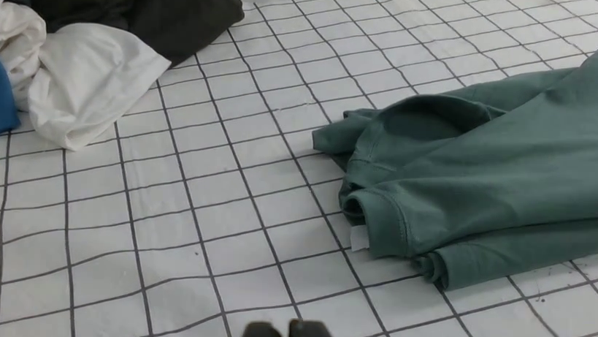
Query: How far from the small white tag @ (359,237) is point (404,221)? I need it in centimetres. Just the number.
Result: 3.9
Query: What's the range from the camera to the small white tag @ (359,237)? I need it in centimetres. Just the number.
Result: 45.9
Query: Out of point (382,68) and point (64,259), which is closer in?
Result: point (64,259)
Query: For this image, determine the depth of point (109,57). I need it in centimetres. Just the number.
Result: 63.4
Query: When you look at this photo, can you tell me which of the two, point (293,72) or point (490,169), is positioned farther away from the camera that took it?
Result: point (293,72)
